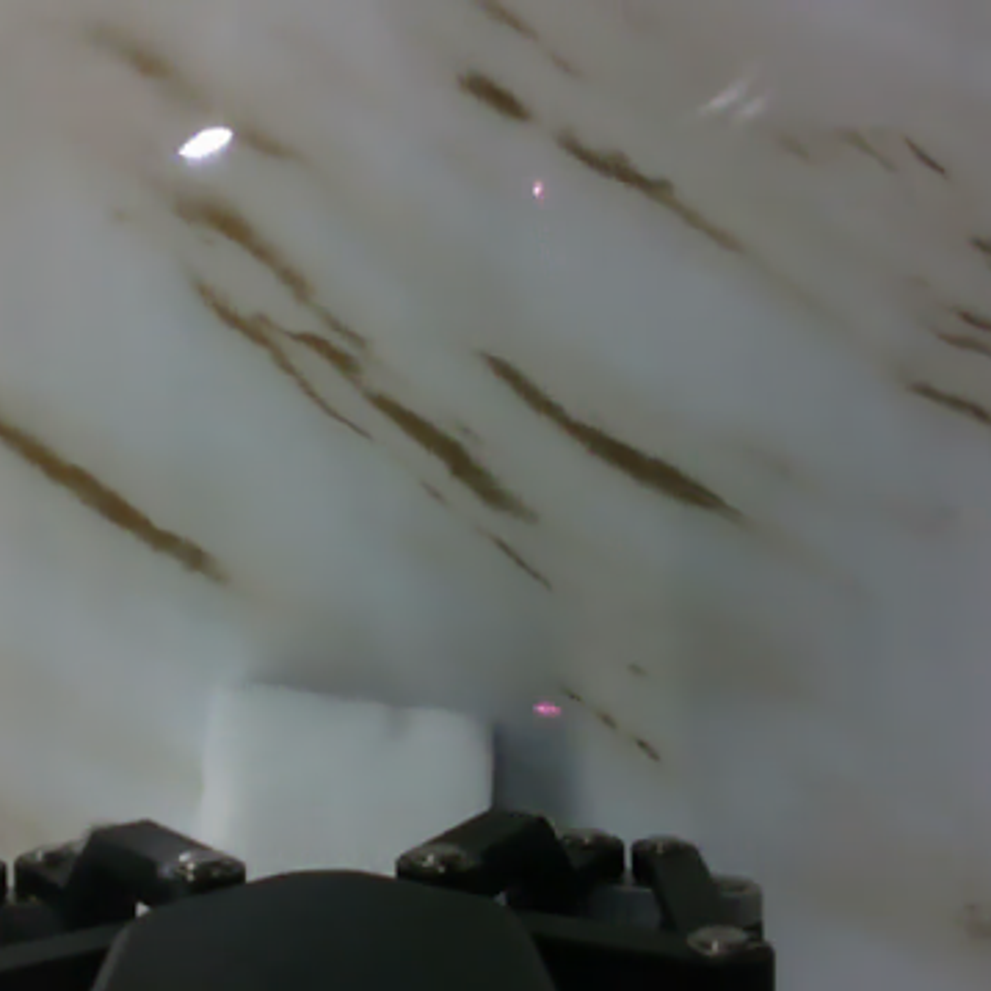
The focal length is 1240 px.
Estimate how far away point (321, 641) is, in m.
0.30
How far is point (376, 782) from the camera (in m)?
0.28
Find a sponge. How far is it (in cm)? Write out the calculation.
Position in the image: (343, 777)
Edge pixels: (205, 775), (488, 804)
Size in the image = √((488 - 205)² + (804 - 775)²) = 284 px
Physical size ≈ 6.4 cm
Distance from the camera = focal length × physical size / size in the image = 1240 × 6.4 / 284 = 27.9 cm
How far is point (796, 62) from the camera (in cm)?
31.5
